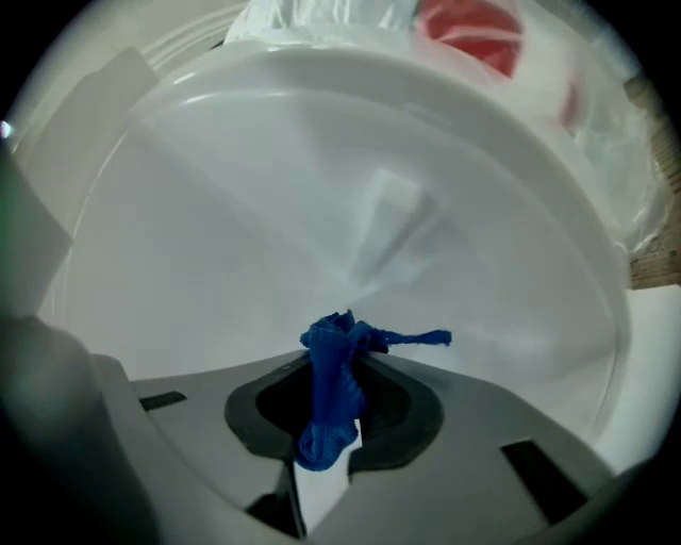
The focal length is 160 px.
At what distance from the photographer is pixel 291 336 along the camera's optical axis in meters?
0.17

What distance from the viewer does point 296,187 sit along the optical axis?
0.17 meters

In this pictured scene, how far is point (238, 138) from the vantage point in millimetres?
175

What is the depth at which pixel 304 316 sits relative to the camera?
0.17 metres

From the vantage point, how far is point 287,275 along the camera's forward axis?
0.17 m

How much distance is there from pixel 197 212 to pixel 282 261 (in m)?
0.14

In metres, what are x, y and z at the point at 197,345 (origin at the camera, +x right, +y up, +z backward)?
(-0.173, -0.090, -0.146)

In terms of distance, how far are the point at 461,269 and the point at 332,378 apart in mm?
168

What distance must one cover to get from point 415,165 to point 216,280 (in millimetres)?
272

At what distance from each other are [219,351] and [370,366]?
0.598 ft

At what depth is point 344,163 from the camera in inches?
6.32

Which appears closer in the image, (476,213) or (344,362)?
(344,362)

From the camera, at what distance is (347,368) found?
8.7 cm

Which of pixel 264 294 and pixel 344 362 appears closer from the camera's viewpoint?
pixel 344 362

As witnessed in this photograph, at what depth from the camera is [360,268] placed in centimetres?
16.7

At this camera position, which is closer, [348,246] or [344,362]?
[344,362]

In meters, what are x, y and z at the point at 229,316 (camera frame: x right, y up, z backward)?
(-0.129, -0.053, -0.162)

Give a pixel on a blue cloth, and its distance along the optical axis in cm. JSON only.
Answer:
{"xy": [339, 363], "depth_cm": 8.8}
